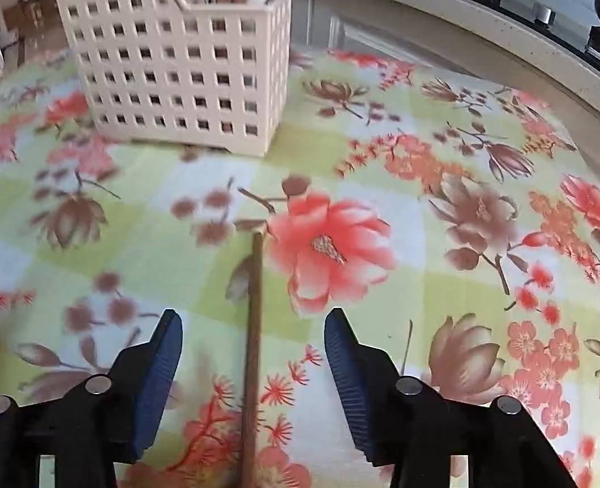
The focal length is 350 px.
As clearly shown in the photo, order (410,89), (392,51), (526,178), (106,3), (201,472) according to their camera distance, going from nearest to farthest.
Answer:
(201,472) < (106,3) < (526,178) < (410,89) < (392,51)

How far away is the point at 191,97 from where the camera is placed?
20.4 centimetres

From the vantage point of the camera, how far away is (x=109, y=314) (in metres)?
0.156

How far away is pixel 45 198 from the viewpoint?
200mm

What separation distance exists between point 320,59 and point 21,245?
353 mm

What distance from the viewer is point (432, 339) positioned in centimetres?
16.5

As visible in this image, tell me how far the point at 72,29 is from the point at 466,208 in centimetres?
29.7

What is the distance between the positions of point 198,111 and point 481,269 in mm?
207

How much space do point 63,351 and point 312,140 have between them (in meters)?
0.218

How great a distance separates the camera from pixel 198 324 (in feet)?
0.523

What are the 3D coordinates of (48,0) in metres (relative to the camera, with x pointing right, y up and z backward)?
(-3.590, 3.679, -3.223)

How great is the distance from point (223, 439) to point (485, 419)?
0.342 feet

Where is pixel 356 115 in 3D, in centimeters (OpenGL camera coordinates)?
(5.2, 11.1, -28.7)

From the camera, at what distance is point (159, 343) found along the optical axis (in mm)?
91

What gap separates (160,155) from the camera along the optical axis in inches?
9.23

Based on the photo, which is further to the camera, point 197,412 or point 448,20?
point 448,20

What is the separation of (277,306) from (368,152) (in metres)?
0.144

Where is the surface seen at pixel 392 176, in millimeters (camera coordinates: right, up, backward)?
(66, 47, -240)

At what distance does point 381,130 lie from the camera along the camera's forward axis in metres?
0.276

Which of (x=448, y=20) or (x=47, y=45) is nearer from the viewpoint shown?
(x=448, y=20)

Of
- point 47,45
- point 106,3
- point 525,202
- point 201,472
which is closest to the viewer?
point 201,472

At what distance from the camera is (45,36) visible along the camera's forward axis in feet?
8.841

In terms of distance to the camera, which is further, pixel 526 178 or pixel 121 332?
pixel 526 178
